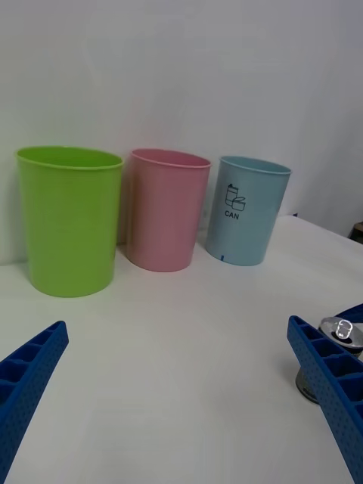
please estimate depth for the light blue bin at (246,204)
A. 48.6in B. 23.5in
B
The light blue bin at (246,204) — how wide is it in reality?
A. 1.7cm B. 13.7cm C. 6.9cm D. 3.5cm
B
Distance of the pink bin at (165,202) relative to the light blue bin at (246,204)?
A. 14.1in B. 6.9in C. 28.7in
B
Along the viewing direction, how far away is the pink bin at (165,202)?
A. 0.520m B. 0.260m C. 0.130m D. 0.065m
A
